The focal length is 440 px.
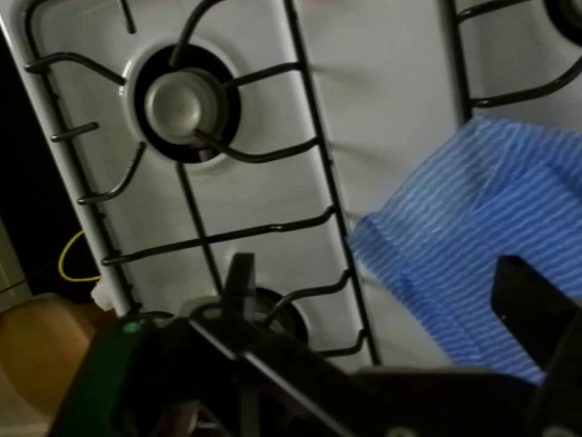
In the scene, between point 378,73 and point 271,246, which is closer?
point 378,73

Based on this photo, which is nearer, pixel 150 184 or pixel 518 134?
pixel 518 134

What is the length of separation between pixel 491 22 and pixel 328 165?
150 mm

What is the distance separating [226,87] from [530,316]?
30.5cm

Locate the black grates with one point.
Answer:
(276, 228)

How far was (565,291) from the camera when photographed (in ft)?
0.986

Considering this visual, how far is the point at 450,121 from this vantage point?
12.75 inches

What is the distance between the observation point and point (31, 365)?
29.0cm

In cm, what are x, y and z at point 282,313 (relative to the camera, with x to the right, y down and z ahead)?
(-0.8, 8.9, 41.7)

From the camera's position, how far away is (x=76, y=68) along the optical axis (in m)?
0.390

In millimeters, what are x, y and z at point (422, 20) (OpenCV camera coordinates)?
(91, -137, 309)

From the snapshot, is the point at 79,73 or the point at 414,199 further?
the point at 79,73

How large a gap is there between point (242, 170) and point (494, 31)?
0.219 m

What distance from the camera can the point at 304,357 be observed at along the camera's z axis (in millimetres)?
90

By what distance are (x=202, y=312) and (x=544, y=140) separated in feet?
0.859

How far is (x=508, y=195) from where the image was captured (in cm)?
29.6

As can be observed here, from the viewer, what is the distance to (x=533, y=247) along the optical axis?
300 millimetres

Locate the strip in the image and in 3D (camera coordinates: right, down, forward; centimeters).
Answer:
(382, 73), at (6.7, -10.5, 32.5)

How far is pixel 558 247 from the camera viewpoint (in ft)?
0.960
